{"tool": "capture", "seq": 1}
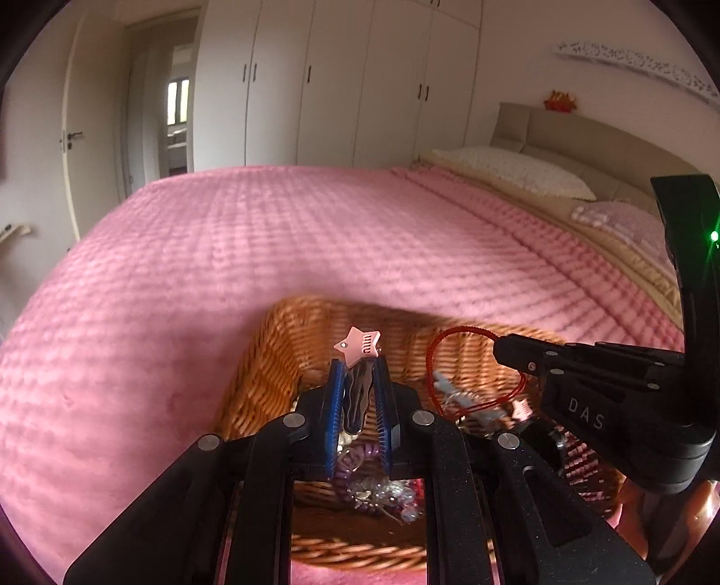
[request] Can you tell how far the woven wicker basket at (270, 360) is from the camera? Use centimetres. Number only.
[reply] 18.2
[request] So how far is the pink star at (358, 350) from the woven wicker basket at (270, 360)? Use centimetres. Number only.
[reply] 8.2
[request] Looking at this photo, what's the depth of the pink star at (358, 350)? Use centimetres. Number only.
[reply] 13.1
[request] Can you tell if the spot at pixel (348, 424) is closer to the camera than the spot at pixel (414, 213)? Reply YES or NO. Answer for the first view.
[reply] YES
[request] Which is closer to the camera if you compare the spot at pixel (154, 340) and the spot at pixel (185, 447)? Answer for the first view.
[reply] spot at pixel (185, 447)
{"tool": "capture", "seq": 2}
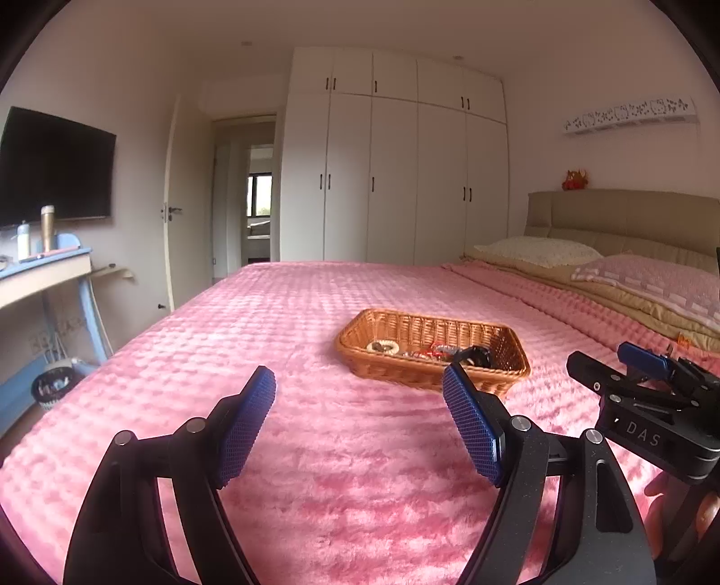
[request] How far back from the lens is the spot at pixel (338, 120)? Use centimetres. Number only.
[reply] 192.9
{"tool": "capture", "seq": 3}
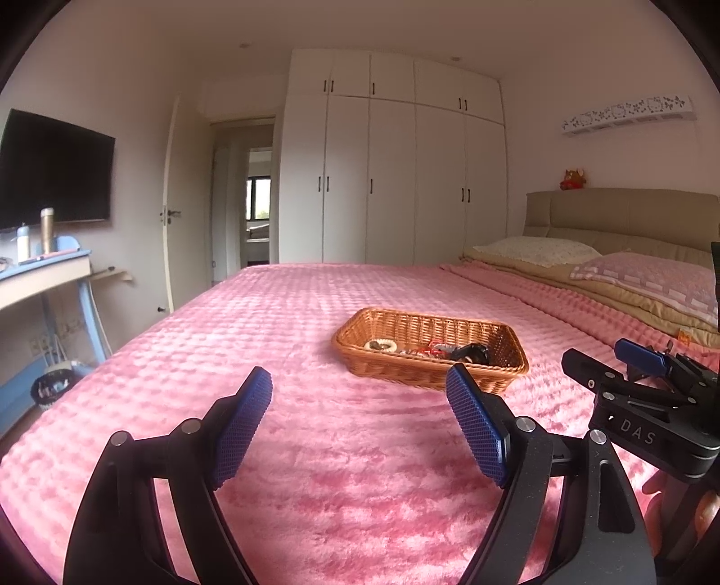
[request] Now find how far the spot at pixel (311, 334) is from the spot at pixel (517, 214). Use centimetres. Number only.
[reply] 237.3
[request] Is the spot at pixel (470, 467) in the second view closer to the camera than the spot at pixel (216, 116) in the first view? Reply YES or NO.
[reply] YES
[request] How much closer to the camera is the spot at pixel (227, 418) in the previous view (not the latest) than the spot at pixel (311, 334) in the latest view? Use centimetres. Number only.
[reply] 46.7
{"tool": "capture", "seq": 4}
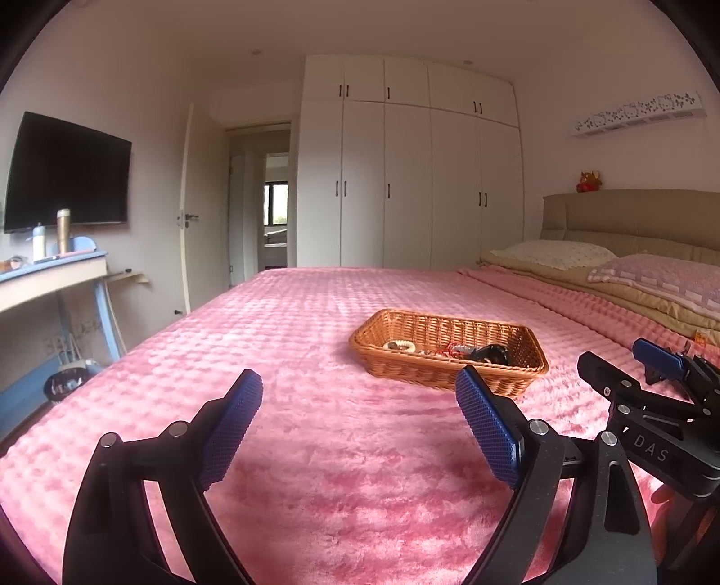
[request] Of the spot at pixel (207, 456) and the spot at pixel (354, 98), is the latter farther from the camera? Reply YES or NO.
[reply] YES
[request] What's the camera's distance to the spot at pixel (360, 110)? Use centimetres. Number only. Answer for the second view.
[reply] 192.4
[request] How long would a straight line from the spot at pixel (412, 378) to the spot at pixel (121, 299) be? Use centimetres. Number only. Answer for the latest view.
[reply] 183.8
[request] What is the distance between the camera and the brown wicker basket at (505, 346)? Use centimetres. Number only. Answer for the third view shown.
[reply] 42.5
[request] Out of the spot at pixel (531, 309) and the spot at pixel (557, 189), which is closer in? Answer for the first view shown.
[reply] spot at pixel (531, 309)
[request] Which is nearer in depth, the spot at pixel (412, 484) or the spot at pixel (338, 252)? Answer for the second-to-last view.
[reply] spot at pixel (412, 484)
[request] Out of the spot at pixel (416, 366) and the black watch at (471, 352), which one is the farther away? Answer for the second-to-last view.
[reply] black watch at (471, 352)
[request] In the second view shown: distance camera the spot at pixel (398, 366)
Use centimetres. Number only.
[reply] 36.5
